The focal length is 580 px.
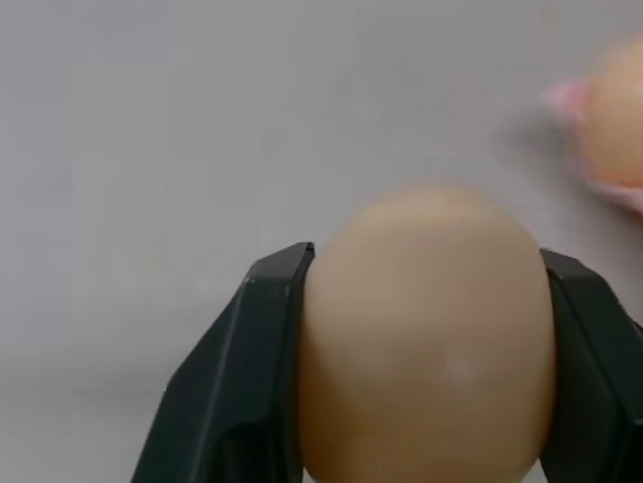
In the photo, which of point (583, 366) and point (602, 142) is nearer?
point (583, 366)

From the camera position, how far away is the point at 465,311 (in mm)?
70

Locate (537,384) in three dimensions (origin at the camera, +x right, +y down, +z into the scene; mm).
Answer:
(27, 18, 71)

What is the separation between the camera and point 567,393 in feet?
0.232

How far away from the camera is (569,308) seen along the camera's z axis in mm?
74

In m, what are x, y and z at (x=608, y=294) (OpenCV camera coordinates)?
(0.039, 0.007, 0.077)

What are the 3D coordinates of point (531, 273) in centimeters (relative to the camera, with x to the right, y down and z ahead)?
(2.8, 0.4, 7.6)

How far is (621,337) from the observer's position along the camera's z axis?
2.70 inches

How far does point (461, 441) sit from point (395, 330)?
1.6 cm

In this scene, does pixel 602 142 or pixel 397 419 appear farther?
pixel 602 142

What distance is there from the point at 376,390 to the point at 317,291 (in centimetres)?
1.6

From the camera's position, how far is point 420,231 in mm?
77

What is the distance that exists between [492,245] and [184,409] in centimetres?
4.3

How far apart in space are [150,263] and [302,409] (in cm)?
10.4

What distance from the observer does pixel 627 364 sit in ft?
0.214

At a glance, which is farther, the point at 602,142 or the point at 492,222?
the point at 602,142

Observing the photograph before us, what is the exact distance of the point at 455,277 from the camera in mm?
72

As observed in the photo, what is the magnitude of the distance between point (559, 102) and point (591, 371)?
0.114 metres

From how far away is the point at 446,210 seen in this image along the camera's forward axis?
79 mm

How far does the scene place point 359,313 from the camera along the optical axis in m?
0.073
